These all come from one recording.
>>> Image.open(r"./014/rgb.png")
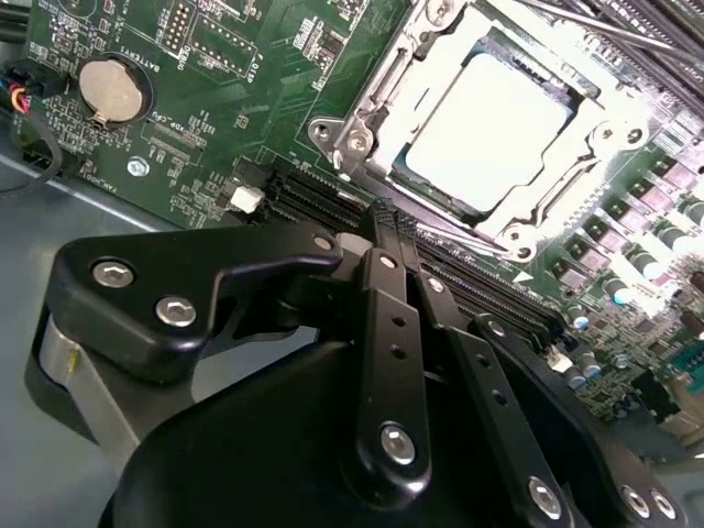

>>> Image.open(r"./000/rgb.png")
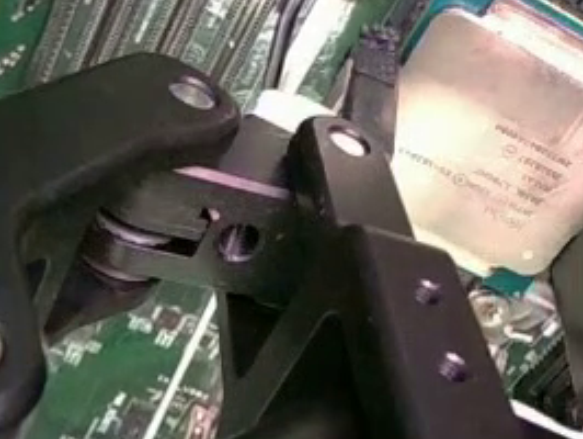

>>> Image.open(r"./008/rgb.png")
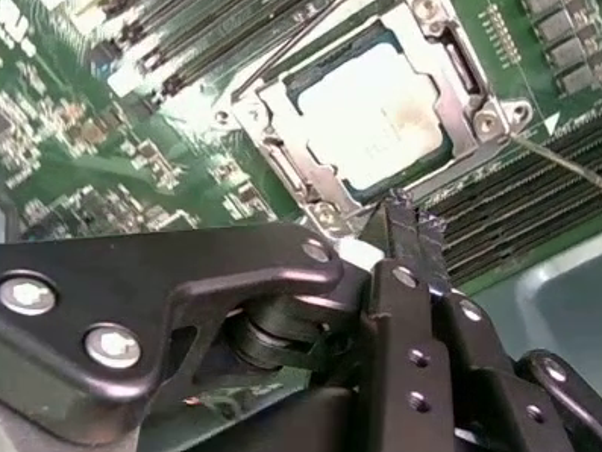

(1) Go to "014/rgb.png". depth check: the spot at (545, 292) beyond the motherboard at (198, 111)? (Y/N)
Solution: Y
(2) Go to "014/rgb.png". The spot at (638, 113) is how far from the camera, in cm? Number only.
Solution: 14.6
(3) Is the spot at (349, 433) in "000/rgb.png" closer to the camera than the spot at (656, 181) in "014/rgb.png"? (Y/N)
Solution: Y
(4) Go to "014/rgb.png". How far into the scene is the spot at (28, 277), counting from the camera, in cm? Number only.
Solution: 18.5
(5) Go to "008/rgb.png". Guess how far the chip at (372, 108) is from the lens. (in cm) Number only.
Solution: 21.4
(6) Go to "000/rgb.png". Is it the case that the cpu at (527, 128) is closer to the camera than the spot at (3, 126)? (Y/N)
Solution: N
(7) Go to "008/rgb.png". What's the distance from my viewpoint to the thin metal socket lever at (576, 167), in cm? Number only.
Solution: 22.4
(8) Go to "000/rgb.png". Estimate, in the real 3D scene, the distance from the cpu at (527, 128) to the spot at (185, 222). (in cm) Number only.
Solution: 6.3
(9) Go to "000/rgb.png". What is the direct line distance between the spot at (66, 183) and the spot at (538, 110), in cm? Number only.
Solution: 8.1
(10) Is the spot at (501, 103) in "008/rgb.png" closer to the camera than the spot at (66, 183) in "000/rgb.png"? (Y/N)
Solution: N
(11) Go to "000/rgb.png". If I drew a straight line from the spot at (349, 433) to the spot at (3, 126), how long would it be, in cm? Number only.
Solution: 4.5
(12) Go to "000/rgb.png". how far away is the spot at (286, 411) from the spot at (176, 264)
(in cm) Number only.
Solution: 3.5
